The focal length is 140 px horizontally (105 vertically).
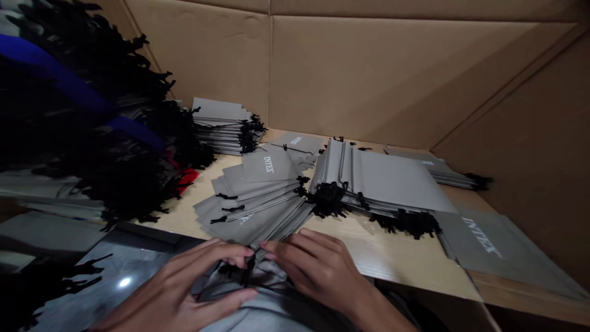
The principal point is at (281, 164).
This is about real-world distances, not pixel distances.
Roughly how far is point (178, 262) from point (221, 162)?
34.1cm

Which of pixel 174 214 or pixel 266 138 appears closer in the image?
pixel 174 214

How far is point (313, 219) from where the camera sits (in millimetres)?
314

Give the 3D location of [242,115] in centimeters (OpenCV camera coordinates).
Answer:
(-15.1, -25.3, 56.1)

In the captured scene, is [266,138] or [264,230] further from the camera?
[266,138]

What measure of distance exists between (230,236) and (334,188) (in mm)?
223

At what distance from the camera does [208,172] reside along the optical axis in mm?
416

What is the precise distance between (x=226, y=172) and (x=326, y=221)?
30.9 cm

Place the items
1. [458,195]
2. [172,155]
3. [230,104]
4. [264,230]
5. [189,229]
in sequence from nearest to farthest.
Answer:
[264,230], [189,229], [172,155], [458,195], [230,104]

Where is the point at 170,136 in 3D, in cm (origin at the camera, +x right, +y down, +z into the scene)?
(-23.9, -7.9, 31.1)

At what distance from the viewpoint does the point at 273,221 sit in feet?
0.886

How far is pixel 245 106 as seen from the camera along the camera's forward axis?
2.085 ft

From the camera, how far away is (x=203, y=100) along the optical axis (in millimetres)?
535

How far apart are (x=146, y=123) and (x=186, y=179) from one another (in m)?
0.195

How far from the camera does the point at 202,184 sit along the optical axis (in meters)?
0.377

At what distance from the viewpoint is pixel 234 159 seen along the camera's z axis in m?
0.476

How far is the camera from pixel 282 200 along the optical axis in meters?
0.334

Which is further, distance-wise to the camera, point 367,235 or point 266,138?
point 266,138

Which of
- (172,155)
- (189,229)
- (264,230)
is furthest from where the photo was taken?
(172,155)

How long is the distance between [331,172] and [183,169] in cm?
35.8

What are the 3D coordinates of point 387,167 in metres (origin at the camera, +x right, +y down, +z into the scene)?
(0.236, 0.009, 0.322)

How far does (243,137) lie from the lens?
45.7 centimetres

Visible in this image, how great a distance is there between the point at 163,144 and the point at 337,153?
0.370m
